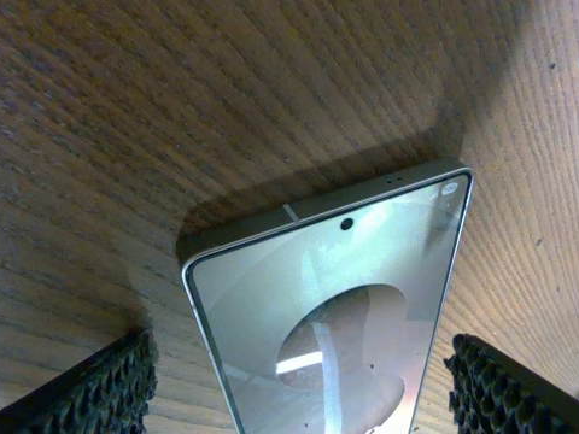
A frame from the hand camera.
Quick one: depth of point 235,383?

4.3 inches.

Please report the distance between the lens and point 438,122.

4.0 inches.

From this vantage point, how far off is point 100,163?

2.8 inches.

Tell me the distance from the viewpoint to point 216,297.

3.5 inches.

